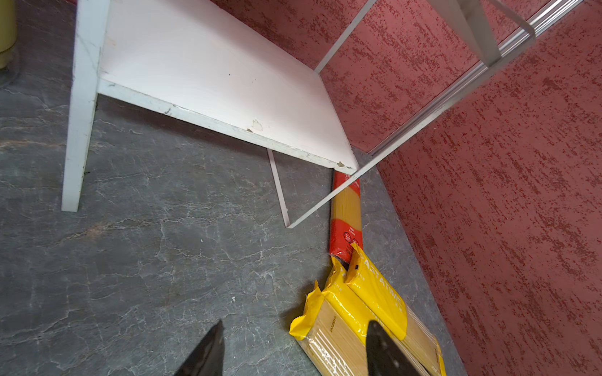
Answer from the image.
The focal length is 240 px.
camera range to pixel (460,137)	727mm
viewer distance to pixel (461,241)	672mm
pixel (534,158) vs pixel (554,369) farther	Pixel (534,158)
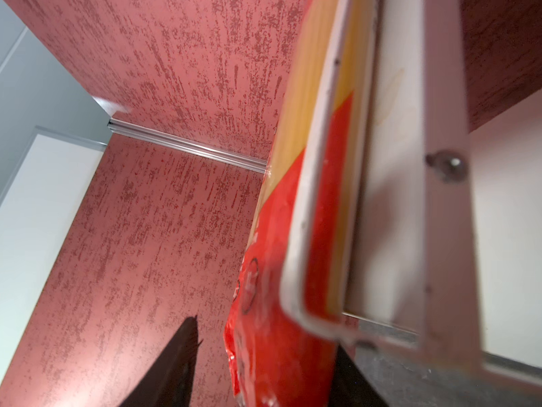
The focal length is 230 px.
camera range to pixel (433,148)	56mm
viewer distance to pixel (102,304)	649mm
pixel (165,281) vs pixel (162,102) farther	Pixel (165,281)
